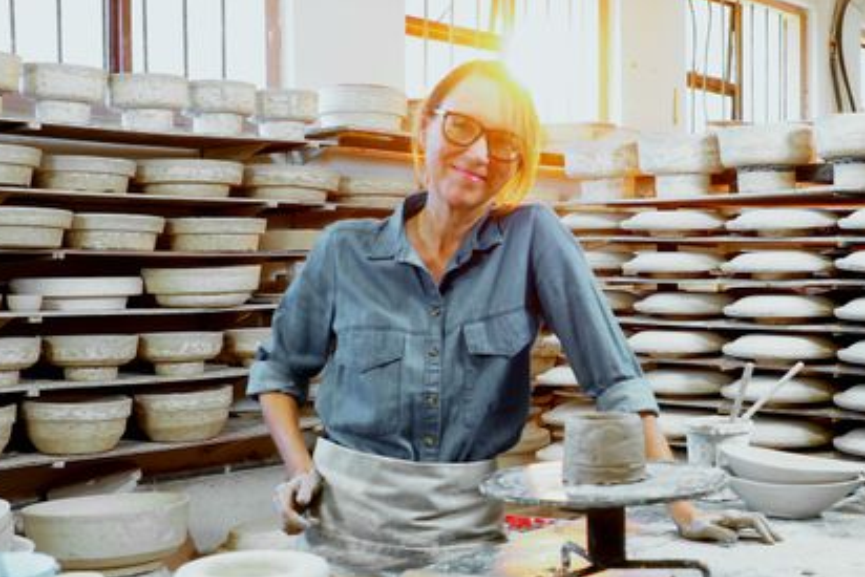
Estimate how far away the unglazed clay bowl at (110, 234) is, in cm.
420.3
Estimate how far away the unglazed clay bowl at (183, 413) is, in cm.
434.0
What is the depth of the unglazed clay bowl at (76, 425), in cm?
406.2
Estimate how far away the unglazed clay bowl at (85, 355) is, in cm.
415.2
